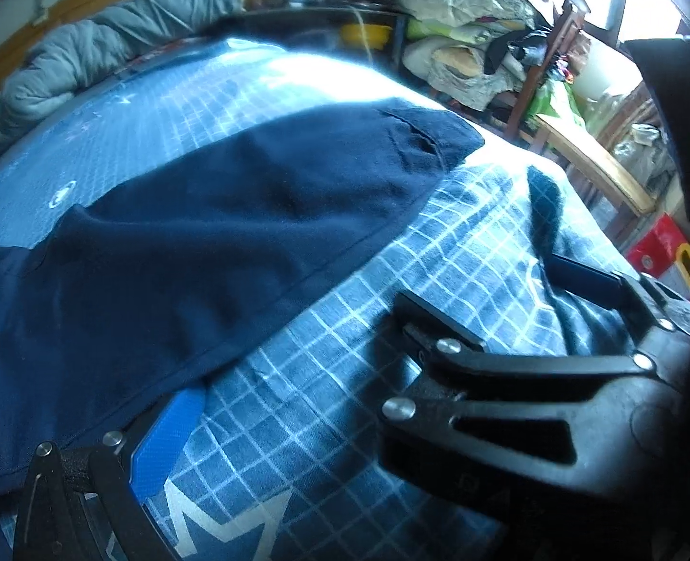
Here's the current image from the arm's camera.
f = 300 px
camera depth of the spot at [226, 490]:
3.8 inches
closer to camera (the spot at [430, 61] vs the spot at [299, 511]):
the spot at [299, 511]
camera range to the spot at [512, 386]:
2.8 inches
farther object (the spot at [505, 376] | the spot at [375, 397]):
the spot at [375, 397]
